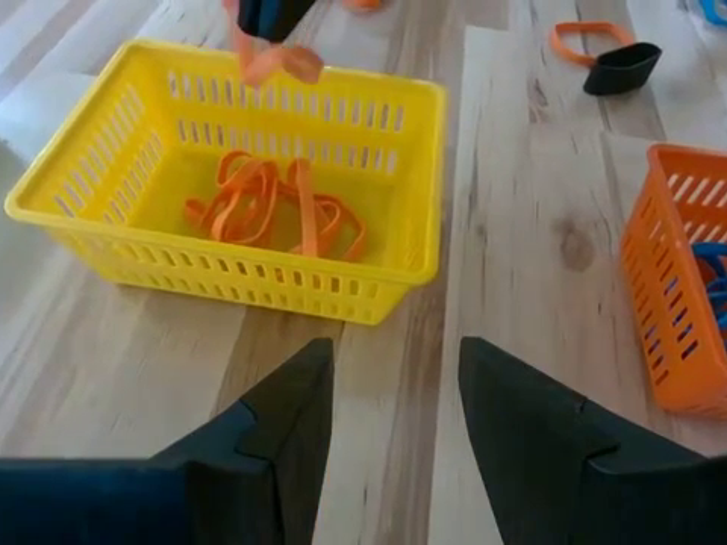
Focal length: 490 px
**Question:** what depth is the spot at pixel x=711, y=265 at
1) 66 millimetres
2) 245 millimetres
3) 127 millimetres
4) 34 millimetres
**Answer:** 2

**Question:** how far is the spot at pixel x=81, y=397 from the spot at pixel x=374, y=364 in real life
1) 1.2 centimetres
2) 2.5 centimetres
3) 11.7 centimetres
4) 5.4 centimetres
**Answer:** 3

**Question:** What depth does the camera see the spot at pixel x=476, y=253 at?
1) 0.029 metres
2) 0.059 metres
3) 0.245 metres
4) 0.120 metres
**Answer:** 3

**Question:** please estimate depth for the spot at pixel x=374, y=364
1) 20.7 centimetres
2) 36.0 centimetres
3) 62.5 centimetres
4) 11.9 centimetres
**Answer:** 1

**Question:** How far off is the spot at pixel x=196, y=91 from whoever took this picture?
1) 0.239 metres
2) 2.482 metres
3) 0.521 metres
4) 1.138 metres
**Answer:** 1

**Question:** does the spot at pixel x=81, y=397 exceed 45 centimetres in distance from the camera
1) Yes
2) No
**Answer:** 2

